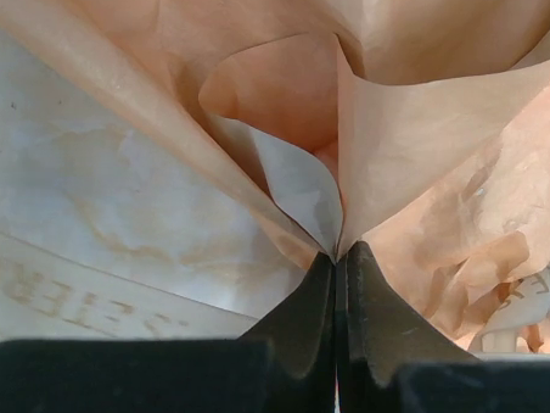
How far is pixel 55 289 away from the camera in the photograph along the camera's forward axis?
0.551ft

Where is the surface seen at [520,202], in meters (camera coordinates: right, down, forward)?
(0.069, -0.001, 0.139)

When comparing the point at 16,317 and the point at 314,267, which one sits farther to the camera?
the point at 16,317

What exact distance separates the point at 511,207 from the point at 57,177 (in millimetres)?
129

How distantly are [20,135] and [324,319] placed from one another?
0.107 metres

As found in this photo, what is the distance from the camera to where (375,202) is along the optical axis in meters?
0.128

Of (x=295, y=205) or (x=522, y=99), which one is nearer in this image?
(x=522, y=99)

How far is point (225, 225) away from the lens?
177 mm

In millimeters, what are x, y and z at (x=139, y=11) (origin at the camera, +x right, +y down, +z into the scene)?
(-37, -55, 151)

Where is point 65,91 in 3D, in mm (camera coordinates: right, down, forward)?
(-57, -32, 153)

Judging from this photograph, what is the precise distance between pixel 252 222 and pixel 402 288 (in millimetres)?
54

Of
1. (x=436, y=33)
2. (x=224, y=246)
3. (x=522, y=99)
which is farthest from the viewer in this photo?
(x=224, y=246)

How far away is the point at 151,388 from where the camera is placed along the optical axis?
0.111 feet

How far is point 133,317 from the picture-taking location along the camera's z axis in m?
0.178

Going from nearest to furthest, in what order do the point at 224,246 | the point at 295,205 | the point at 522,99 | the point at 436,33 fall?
the point at 522,99 → the point at 436,33 → the point at 295,205 → the point at 224,246

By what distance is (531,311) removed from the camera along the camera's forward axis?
6.45 inches

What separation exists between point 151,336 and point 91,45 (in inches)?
3.66

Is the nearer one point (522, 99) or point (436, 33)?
point (522, 99)

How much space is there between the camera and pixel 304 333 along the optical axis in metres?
0.085

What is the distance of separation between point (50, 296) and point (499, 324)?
0.140 m

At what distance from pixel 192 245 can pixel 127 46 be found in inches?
2.52

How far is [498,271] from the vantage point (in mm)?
156

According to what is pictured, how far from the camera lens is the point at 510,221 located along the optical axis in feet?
0.464
